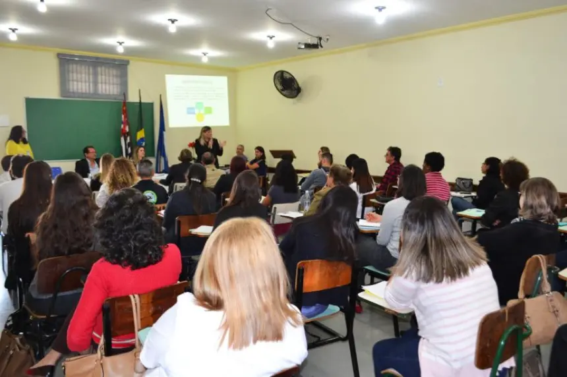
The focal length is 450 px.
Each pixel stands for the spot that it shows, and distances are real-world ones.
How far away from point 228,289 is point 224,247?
4.7 inches

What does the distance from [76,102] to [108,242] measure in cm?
780

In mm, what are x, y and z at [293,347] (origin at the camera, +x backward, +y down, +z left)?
(-1393, 487, -29)

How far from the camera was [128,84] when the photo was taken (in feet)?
31.0

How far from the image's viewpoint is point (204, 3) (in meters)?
5.51

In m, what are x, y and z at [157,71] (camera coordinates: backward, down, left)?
(-9.80, -2.53, 2.72)

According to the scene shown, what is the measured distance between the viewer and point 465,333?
69.7 inches

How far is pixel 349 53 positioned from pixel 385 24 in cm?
181

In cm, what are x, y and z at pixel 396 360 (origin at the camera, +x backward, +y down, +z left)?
(-198, 75, -49)

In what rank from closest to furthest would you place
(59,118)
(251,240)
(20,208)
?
(251,240), (20,208), (59,118)

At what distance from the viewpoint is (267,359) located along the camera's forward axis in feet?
4.40

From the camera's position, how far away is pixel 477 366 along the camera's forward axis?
1681 millimetres

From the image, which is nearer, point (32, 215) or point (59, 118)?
point (32, 215)

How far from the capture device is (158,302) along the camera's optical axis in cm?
189

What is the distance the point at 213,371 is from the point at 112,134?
890 cm

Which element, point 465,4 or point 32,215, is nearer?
point 32,215

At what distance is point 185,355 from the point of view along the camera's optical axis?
129 centimetres

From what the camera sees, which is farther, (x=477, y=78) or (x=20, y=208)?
(x=477, y=78)

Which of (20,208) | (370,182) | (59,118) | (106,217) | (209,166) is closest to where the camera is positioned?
(106,217)

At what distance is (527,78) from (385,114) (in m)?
2.31

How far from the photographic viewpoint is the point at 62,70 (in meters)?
8.62

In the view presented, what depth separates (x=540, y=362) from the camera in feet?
7.89

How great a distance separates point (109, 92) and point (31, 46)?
1.56 meters
